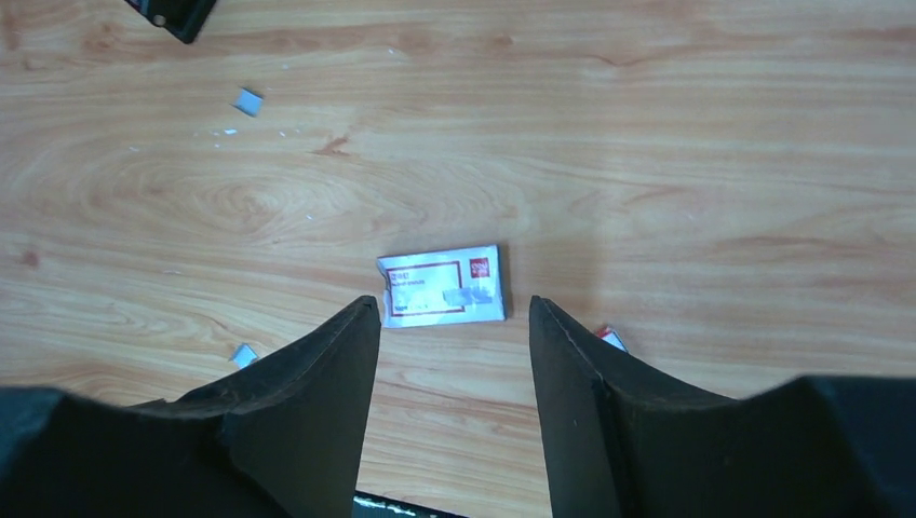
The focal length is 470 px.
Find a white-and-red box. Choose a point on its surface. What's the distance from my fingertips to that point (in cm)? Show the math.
Where the fingertips would meet: pixel (434, 312), depth: about 14.9 cm
White-and-red box: pixel (443, 285), depth: about 24.4 cm
Ahead = object depth - fingertip depth = 24.4 - 14.9 = 9.5 cm
Right of the fingertips: about 0.1 cm
Down from the fingertips: about -0.3 cm
Total distance = sqrt(ahead^2 + right^2 + down^2) = sqrt(9.5^2 + 0.1^2 + (-0.3)^2) = 9.5 cm
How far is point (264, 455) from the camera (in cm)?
6.2
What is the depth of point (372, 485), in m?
0.272
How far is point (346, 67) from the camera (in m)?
0.267
